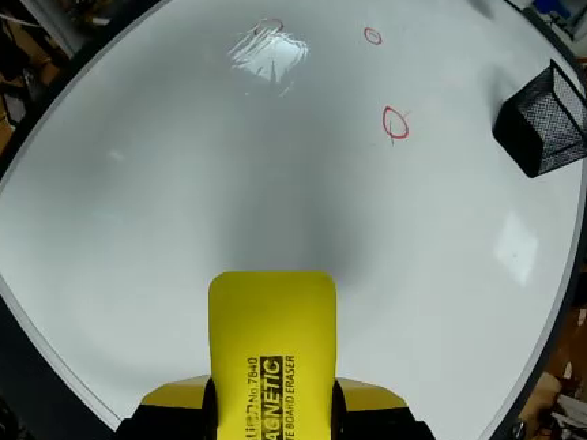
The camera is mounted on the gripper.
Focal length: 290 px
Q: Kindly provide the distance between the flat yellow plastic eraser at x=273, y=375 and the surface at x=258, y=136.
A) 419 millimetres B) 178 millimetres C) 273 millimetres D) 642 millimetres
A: B)
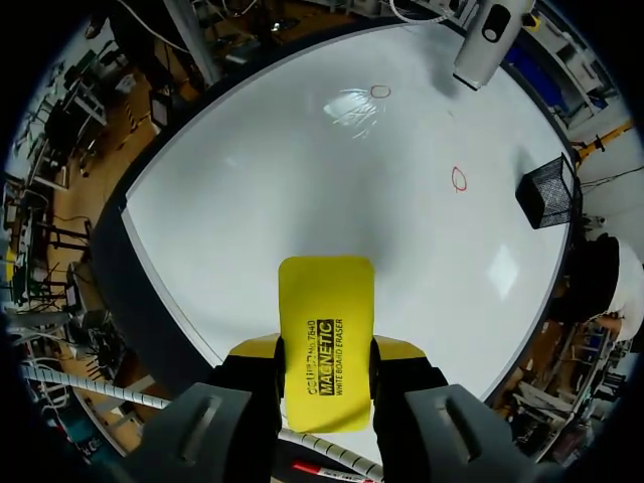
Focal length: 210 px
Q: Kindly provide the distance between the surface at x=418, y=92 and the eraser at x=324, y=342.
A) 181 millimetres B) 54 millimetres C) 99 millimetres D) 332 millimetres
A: D)
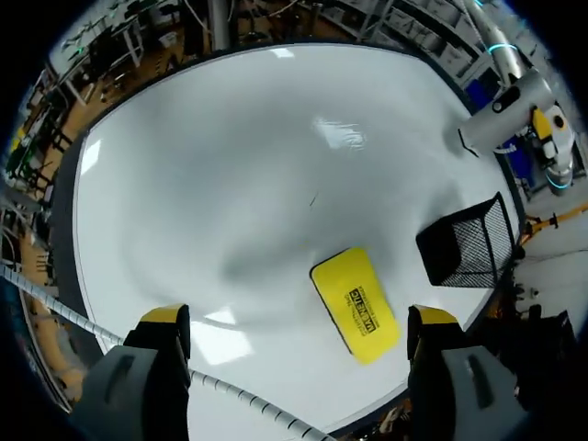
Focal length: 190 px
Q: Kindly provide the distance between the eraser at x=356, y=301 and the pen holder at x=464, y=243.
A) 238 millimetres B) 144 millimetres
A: B)
